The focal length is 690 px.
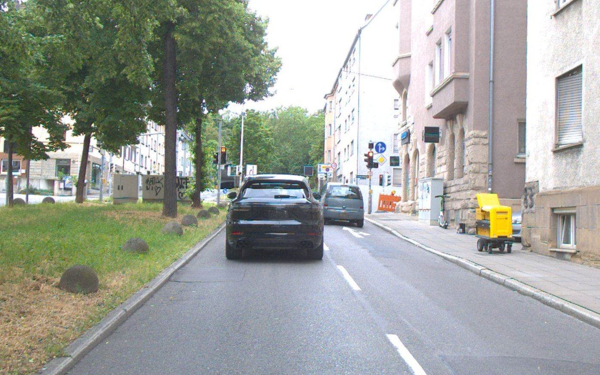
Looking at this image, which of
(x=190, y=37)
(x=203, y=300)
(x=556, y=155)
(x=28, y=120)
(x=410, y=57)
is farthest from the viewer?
(x=410, y=57)

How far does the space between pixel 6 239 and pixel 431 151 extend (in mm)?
21964

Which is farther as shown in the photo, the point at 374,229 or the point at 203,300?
the point at 374,229

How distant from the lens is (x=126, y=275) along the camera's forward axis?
1024 centimetres

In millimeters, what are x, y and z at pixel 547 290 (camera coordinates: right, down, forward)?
(3968, 1560, 11063)

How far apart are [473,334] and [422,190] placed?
21535 mm

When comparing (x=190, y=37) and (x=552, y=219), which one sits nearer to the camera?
(x=552, y=219)

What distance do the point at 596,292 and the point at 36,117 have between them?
17861 mm

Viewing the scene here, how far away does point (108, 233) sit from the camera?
15170 mm

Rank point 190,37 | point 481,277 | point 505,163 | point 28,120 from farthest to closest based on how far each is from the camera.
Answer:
1. point 505,163
2. point 28,120
3. point 190,37
4. point 481,277

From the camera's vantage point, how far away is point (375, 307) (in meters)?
8.77

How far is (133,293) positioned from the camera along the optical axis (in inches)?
355

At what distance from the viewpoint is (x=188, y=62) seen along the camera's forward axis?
2133 cm

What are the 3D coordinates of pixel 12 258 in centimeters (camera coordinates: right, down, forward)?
(-421, 100, 1015)

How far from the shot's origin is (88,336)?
6476 mm

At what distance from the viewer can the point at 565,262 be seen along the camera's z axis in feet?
48.7

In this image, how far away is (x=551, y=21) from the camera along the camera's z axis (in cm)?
1713

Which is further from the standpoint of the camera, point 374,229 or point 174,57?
point 374,229

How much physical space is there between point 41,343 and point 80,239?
7.23 m

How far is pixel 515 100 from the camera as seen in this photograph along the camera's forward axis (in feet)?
77.6

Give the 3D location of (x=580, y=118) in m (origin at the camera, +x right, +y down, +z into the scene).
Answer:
(6.33, -1.47, 15.56)

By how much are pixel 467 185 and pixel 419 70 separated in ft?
34.3

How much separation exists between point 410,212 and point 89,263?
84.1 ft
